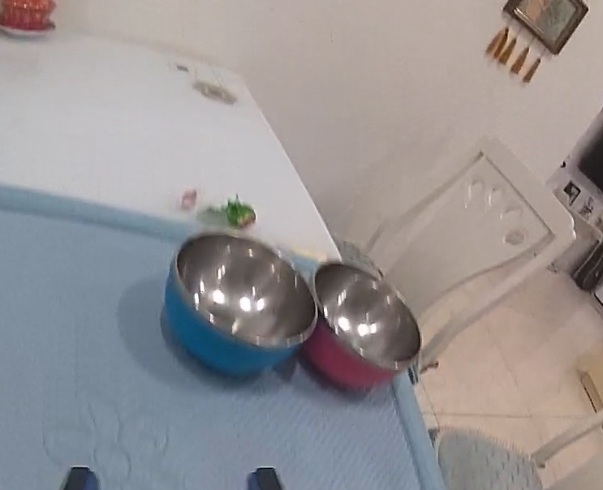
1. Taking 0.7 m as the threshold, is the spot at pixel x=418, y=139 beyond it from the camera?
Yes.
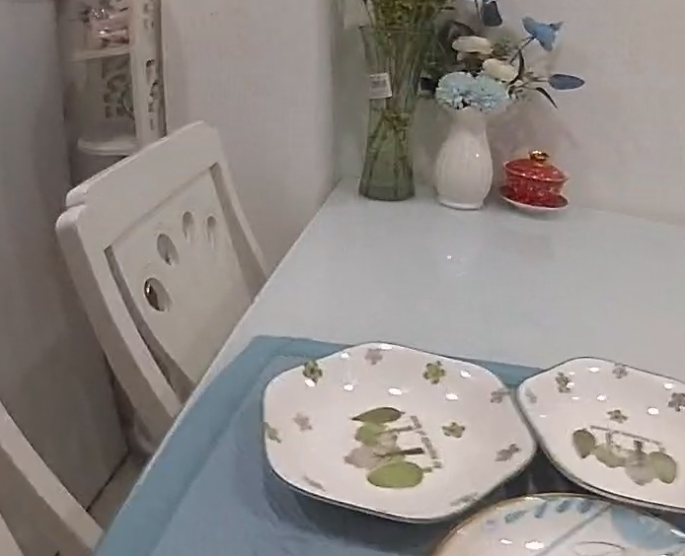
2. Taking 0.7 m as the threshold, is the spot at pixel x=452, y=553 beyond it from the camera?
No.
